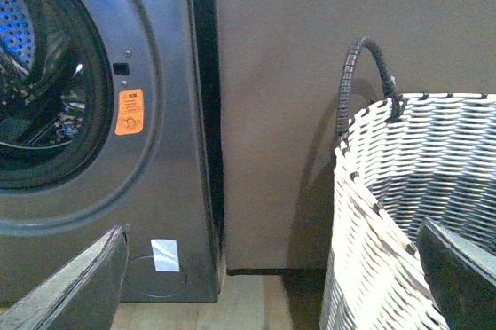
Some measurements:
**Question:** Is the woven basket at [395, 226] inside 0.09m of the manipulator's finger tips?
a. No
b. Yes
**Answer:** a.

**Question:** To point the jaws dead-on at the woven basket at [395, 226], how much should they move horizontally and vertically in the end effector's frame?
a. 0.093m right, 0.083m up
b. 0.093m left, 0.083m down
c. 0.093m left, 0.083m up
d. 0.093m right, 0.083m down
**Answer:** d.

